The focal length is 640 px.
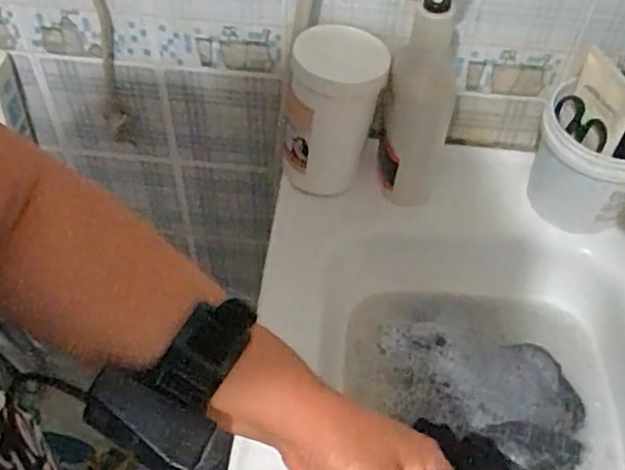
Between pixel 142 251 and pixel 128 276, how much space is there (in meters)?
0.016

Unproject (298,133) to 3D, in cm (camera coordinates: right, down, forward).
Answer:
(-1.5, -10.8, 67.7)

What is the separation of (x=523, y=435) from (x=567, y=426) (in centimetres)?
5.0

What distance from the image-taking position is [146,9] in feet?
2.262

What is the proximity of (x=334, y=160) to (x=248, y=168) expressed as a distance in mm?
195

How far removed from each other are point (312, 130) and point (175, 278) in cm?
33.6

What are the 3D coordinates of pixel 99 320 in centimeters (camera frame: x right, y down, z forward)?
(-11.7, 4.7, 35.1)

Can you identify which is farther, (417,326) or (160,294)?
(417,326)

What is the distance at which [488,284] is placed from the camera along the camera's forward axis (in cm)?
73.3

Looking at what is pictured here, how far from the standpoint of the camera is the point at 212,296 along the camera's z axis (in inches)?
14.55

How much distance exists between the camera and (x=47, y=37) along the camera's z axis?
732mm

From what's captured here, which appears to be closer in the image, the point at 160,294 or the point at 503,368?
the point at 160,294

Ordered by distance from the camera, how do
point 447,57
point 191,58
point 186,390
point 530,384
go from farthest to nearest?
point 191,58
point 530,384
point 447,57
point 186,390

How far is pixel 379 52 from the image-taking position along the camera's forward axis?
24.62 inches

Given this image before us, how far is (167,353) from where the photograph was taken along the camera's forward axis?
0.352 metres

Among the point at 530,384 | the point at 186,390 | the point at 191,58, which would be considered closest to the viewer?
the point at 186,390

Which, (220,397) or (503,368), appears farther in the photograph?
(503,368)

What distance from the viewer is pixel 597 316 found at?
67.0cm

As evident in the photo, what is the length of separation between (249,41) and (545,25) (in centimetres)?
31.1

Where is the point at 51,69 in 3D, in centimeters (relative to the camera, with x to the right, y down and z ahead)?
(-31.4, -19.9, 76.4)

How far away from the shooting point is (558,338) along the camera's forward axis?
0.678m

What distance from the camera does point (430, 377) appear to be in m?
0.669

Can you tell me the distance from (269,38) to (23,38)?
0.949 ft
